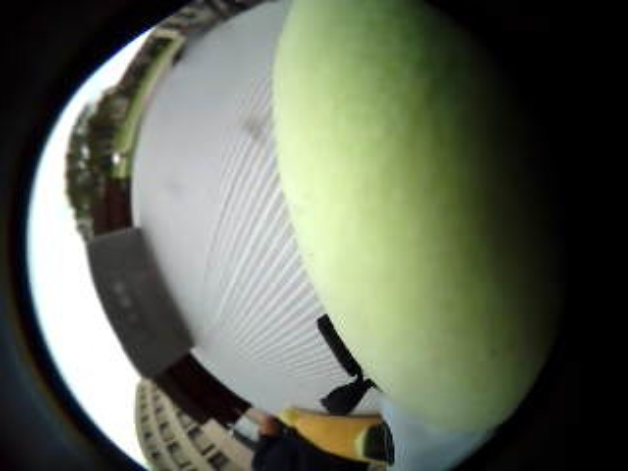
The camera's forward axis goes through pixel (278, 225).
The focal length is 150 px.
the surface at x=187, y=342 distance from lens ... 24.1 cm
